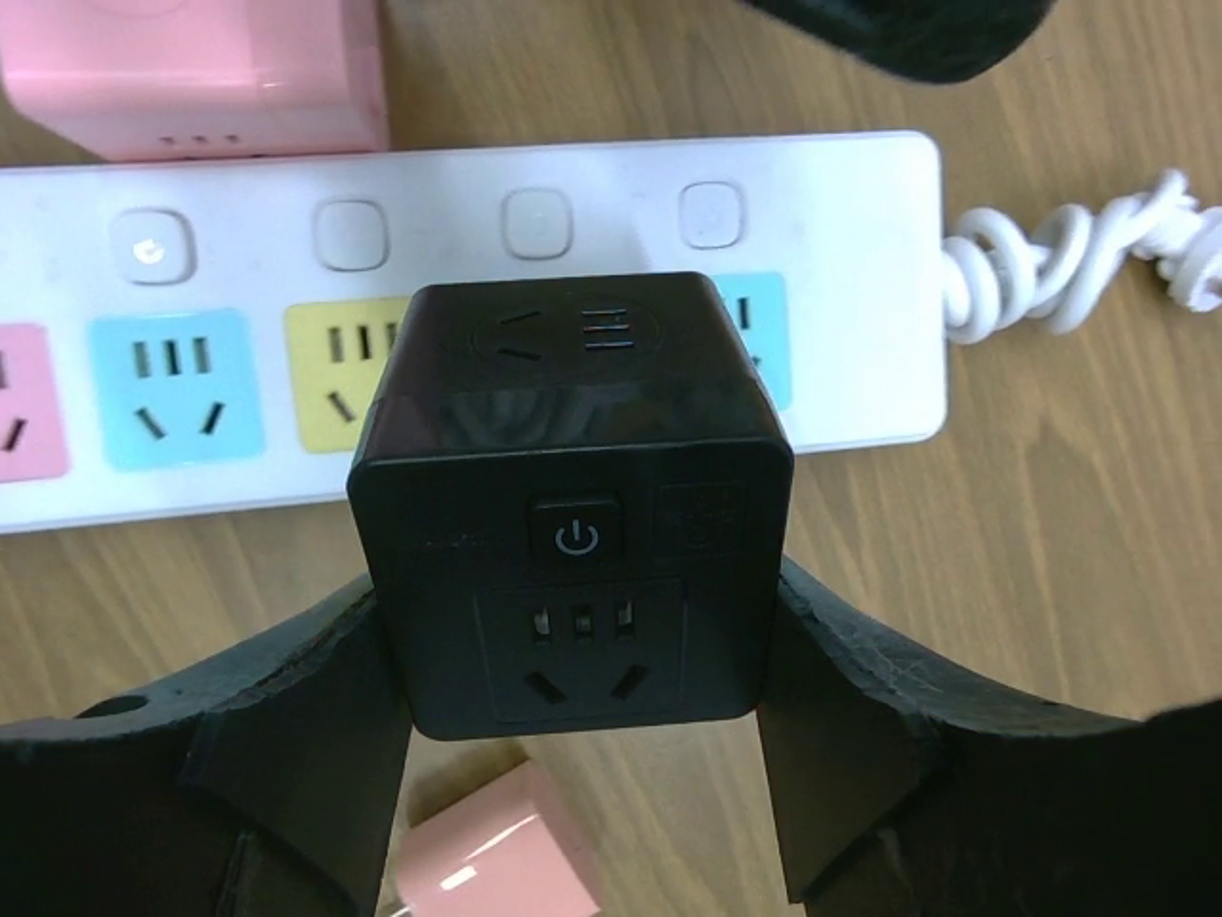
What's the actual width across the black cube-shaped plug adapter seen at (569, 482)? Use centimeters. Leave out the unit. 5.8
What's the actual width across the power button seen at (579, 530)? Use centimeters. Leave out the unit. 1.2
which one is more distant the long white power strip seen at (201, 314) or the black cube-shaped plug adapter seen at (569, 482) long white power strip
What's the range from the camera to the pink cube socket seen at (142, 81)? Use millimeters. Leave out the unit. 135
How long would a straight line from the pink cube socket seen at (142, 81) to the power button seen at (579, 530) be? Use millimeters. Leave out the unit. 117
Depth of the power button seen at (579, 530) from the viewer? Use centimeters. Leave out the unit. 10.3
